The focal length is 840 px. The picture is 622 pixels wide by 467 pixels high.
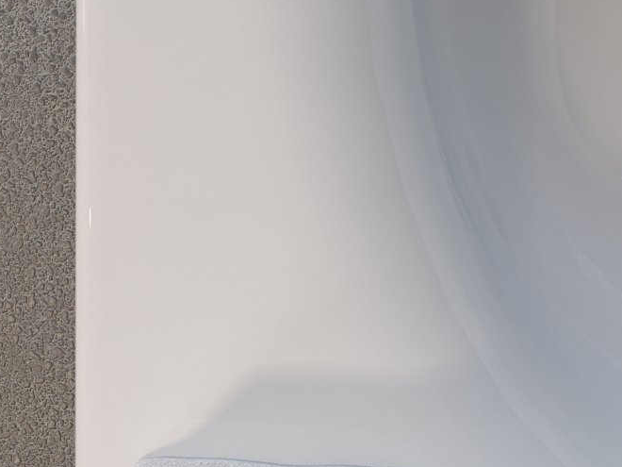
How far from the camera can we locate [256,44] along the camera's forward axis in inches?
18.2

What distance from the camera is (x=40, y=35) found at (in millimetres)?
952

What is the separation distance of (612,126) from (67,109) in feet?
2.02

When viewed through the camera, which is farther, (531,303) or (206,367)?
(531,303)

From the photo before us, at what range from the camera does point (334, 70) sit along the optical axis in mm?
474

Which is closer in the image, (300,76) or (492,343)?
(300,76)

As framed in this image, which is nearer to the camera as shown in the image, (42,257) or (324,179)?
(324,179)

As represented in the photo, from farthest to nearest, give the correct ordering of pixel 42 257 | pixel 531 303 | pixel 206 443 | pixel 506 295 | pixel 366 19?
1. pixel 42 257
2. pixel 531 303
3. pixel 506 295
4. pixel 366 19
5. pixel 206 443

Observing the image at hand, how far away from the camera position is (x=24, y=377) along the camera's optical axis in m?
0.93

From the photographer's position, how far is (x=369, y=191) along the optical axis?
474 mm

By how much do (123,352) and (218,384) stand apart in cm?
5

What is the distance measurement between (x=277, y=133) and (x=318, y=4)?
8cm

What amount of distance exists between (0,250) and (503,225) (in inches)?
21.9

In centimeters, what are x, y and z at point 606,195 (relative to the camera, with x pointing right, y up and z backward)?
(32, 4, -94)

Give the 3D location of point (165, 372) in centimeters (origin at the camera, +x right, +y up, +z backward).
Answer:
(-8, -8, -45)

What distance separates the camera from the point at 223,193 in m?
0.46

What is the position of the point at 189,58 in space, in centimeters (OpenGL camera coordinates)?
(-7, 10, -46)

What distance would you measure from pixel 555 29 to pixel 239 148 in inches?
24.0

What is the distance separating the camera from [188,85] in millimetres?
457

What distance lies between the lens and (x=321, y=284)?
1.50 ft

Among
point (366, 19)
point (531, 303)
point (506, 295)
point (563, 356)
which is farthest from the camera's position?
point (531, 303)

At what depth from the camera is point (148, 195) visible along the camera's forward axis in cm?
45

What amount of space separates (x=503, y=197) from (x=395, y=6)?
0.32 metres
